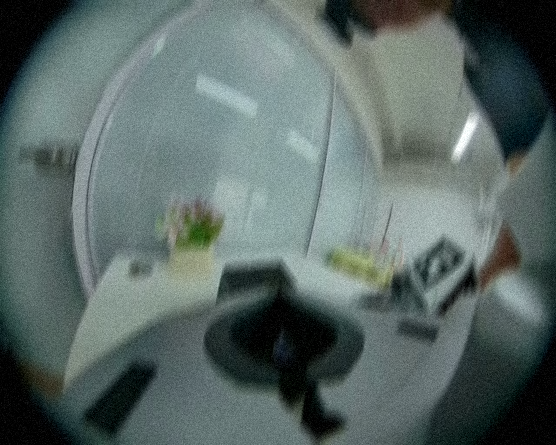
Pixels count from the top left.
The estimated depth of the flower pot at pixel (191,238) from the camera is 29.6 centimetres.
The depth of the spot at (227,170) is 44.2 centimetres.
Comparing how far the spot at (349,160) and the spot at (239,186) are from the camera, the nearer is the spot at (239,186).
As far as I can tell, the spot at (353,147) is 114.3 centimetres from the camera.
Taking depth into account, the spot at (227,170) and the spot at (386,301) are 54.1 centimetres apart.
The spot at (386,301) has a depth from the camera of 12.4 centimetres.
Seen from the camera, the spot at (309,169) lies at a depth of 74.3 centimetres.
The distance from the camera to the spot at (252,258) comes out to 50.4 centimetres.
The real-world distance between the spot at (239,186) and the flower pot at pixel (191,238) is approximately 27.4 centimetres.
